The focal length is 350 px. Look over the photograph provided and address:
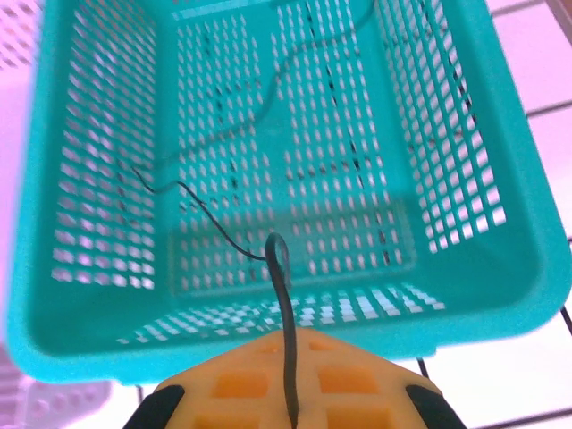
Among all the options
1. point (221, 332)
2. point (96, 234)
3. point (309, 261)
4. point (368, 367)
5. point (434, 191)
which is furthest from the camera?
point (309, 261)

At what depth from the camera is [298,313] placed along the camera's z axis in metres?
0.198

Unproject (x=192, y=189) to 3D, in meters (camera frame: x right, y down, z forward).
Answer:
(-0.077, -0.023, 0.291)

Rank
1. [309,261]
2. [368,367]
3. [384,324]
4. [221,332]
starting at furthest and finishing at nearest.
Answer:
[309,261], [221,332], [384,324], [368,367]

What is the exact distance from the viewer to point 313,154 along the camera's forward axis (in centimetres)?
28.6

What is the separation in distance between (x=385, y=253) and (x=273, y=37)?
22.1cm

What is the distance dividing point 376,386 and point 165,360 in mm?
121

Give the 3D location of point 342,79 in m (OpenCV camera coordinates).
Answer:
(0.049, -0.119, 0.301)

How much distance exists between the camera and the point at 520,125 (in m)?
0.164

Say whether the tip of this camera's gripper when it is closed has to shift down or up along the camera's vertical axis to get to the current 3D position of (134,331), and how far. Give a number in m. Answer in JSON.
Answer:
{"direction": "down", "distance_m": 0.032}

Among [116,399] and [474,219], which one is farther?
[116,399]

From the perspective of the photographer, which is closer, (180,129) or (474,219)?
(474,219)

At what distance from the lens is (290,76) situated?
0.310 metres

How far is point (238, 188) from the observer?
0.941 feet

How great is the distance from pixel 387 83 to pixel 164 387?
11.35 inches

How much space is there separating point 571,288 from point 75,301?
0.799ft

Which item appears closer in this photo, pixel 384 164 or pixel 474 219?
pixel 474 219

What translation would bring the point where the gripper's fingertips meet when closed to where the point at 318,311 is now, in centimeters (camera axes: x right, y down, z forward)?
(1.6, 1.6, 10.0)

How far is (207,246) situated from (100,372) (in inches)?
5.04

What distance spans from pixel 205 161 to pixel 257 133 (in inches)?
1.98

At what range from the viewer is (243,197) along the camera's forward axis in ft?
0.931

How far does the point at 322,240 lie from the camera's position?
0.874 ft

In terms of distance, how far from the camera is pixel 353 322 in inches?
6.15

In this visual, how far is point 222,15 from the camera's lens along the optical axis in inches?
13.31

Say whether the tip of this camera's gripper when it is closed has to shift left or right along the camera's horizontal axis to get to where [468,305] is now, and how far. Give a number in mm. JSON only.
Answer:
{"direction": "right", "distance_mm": 81}

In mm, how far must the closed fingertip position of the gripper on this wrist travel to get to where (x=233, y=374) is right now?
26

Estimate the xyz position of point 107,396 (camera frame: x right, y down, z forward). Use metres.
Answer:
(-0.130, 0.130, 0.255)
